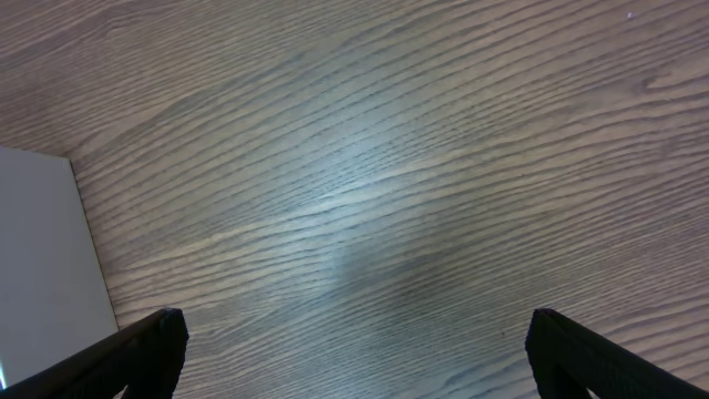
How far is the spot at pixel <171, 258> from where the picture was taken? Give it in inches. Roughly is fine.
Around 12 in

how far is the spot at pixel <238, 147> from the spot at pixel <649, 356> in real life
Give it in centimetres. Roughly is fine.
Around 36 cm

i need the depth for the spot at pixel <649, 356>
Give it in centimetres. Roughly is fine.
Around 27 cm

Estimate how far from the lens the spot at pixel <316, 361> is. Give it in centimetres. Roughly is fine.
Around 29 cm

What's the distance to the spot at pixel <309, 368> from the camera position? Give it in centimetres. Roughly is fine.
Around 29 cm

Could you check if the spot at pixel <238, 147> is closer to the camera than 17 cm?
No

